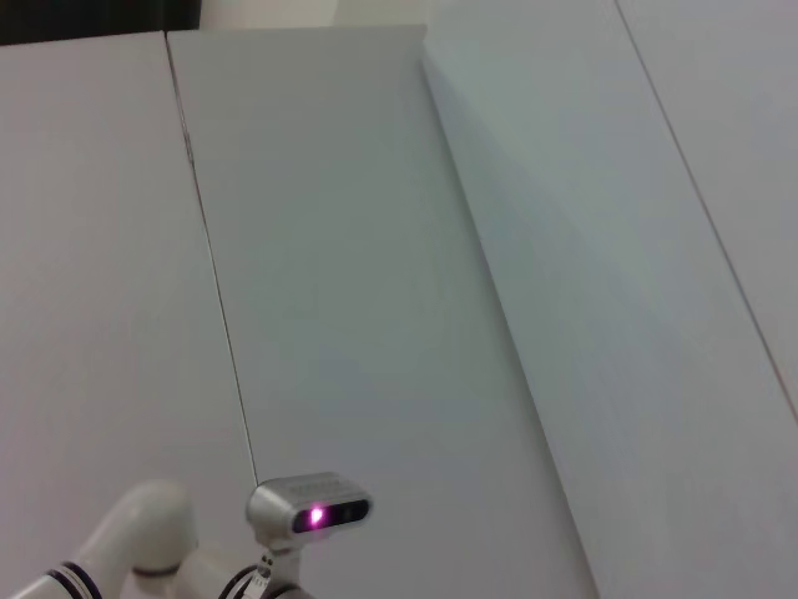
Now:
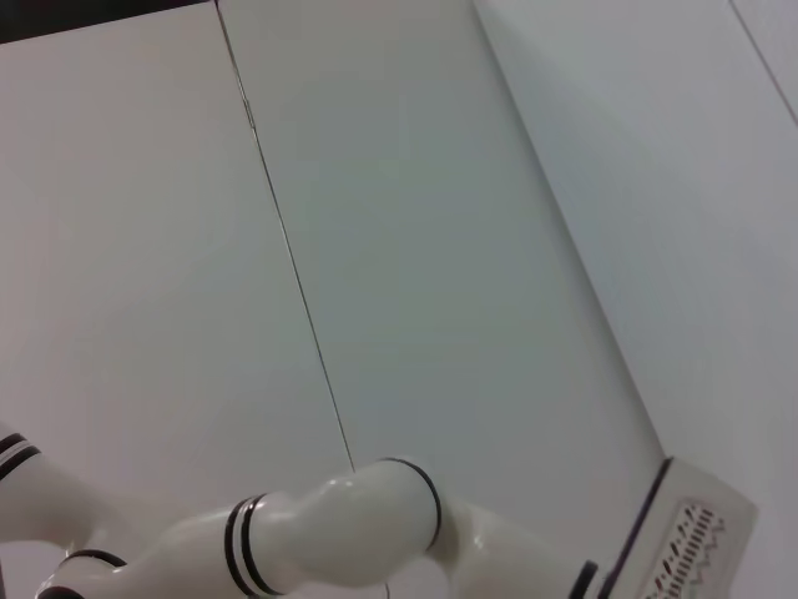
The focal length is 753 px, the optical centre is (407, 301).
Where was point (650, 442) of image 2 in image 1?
[561, 502]
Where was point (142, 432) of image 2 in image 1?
[47, 469]
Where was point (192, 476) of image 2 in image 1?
[96, 518]
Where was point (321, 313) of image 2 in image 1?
[245, 356]
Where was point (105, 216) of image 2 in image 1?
[28, 241]
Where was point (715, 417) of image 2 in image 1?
[622, 484]
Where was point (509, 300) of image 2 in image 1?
[435, 353]
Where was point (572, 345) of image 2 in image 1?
[494, 401]
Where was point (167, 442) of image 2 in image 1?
[73, 481]
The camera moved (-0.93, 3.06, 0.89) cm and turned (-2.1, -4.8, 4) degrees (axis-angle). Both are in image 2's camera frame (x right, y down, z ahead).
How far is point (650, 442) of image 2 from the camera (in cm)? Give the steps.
In image 1: (561, 502)
Lens distortion: small
Without the rotation = (561, 502) rotated by (2.1, 4.8, -4) degrees = (639, 463)
Shift in y = 463 − 442 = 21 px
Pixels from centre = 463 − 301 = 162 px
Depth = (focal length × move down − pixels from centre × move ahead) ÷ shift = (753 × 3.06 − 162 × 0.89) ÷ 21 = (2304.18 − 144.18) ÷ 21 = 2160 ÷ 21 = 102.9 cm
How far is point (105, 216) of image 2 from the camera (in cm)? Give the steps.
In image 1: (28, 241)
Lens distortion: small
Without the rotation = (28, 241) rotated by (2.1, 4.8, -4) degrees = (99, 239)
Shift in y = 239 − 216 = 23 px
Pixels from centre = 239 − 301 = -62 px
Depth = (focal length × move down − pixels from centre × move ahead) ÷ shift = (753 × 3.06 − (-62) × 0.89) ÷ 23 = (2304.18 − (-55.18)) ÷ 23 = 2359.36 ÷ 23 = 102.6 cm
